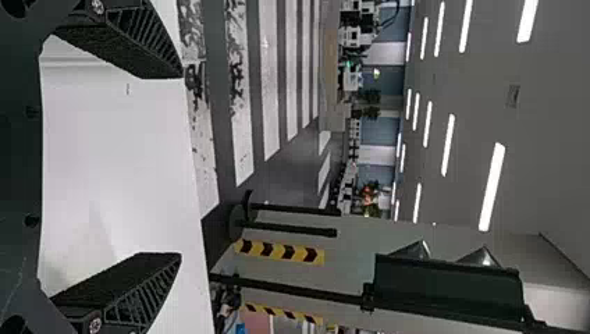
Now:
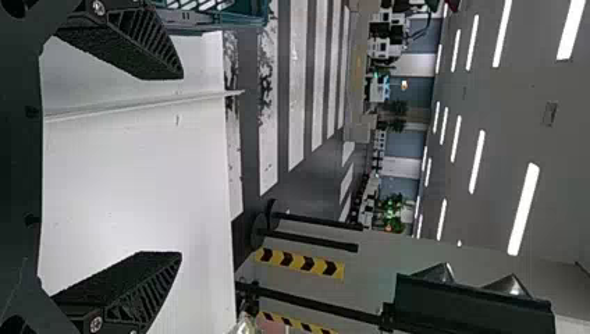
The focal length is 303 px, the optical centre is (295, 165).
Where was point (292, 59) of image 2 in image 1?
[263, 46]
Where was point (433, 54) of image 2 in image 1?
[403, 43]
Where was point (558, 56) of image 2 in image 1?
[518, 39]
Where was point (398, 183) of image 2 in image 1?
[375, 170]
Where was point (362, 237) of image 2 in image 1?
[341, 222]
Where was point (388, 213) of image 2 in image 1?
[366, 200]
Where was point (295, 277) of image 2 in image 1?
[277, 266]
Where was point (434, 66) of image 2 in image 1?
[404, 54]
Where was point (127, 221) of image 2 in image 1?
[74, 197]
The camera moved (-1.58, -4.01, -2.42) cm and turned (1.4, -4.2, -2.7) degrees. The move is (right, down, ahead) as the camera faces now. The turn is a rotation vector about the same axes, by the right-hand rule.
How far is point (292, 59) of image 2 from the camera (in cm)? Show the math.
In image 1: (263, 46)
Lens distortion: small
Corrected for the turn = (263, 46) rotated by (-1.4, 4.2, 2.7) degrees = (291, 54)
Disparity in y = 54 - 59 = -5 px, too small to triangulate
Depth ~ 307.0 cm
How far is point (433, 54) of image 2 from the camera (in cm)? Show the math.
In image 1: (403, 43)
Lens distortion: small
Corrected for the turn = (403, 43) rotated by (-1.4, 4.2, 2.7) degrees = (433, 54)
Disparity in x = 433 - 433 = 0 px, too small to triangulate
Depth ~ 1302.2 cm
